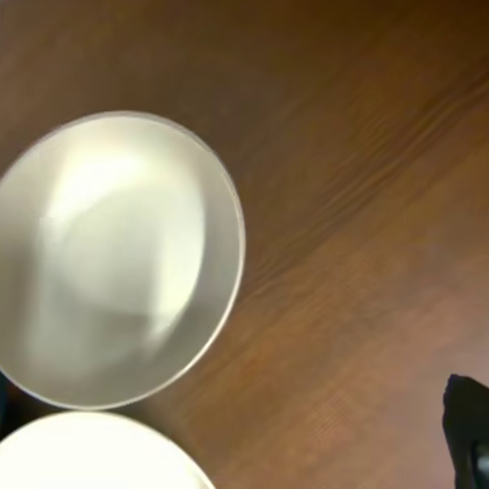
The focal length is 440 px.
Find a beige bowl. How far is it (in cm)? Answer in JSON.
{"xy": [105, 258], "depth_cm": 34.0}
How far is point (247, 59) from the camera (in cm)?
34.9
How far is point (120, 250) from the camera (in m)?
0.338
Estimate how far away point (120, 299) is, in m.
0.329
